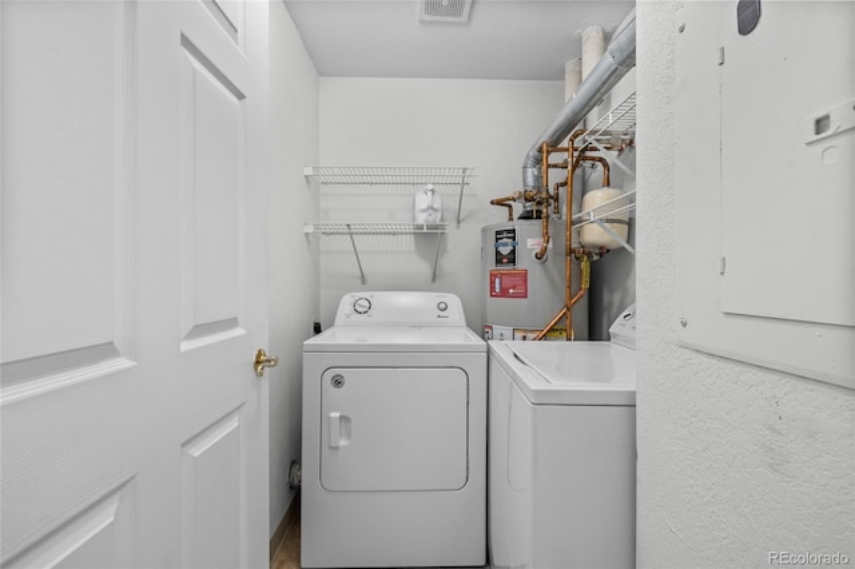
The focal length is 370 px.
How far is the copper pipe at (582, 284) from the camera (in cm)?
196.7
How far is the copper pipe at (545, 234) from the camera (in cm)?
194.9
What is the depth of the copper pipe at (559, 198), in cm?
231.2
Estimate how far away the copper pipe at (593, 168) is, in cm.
184.9
